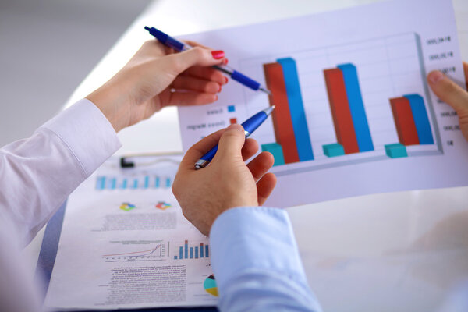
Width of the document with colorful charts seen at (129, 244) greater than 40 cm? nope
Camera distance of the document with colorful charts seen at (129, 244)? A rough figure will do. Depth: 59 cm.
